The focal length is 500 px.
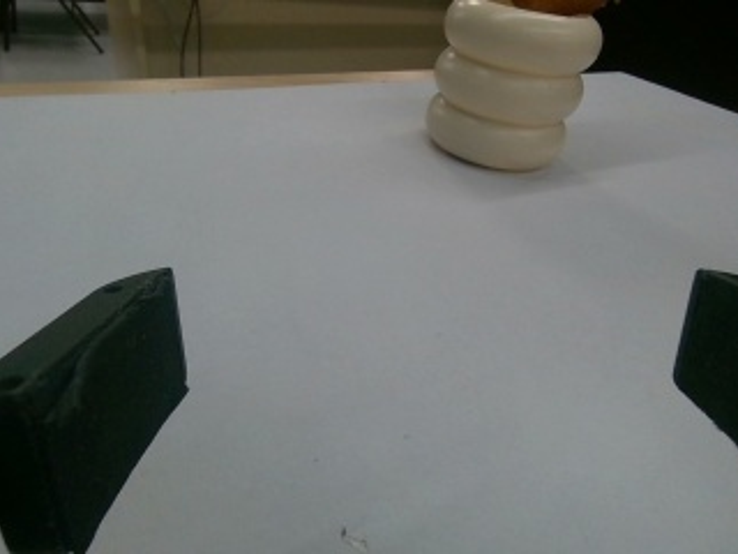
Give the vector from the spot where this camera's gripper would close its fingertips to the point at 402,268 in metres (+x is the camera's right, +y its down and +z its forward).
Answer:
(0.004, -0.006, 0.128)

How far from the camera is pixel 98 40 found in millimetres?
2934

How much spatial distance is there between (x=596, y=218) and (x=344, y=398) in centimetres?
21.7

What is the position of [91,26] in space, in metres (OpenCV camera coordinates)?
(-1.670, -1.504, 3.010)

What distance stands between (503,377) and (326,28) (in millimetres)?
1635

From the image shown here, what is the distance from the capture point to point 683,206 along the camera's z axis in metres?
0.343

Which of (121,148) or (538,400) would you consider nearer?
(538,400)

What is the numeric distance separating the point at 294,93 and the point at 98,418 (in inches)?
15.86

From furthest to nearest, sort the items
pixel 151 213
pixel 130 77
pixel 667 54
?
pixel 130 77
pixel 667 54
pixel 151 213

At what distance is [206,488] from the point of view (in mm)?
143

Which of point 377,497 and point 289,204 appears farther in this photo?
point 289,204

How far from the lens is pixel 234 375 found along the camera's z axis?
0.176m

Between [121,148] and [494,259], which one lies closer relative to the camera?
[494,259]

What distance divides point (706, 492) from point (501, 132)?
0.237 metres

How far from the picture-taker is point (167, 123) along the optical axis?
345 mm

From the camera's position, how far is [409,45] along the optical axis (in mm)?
1743

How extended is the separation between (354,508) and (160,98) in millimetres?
349

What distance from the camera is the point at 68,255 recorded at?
216mm

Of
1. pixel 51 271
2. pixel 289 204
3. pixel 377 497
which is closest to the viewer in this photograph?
pixel 377 497

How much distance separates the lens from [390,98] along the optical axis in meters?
0.454

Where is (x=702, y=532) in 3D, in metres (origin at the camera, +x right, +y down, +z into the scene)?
(0.101, 0.077, 0.149)

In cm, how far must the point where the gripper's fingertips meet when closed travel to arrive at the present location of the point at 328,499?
7.4

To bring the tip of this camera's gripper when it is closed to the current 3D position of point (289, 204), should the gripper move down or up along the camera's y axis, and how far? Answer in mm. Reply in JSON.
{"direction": "up", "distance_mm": 42}

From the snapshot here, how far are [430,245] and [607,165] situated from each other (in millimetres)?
217

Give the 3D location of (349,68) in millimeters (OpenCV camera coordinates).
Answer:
(-66, -706, 1691)

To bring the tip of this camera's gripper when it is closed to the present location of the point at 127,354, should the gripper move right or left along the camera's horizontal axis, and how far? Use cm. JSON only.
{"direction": "left", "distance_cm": 4.8}

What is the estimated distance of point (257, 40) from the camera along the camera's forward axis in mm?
1515
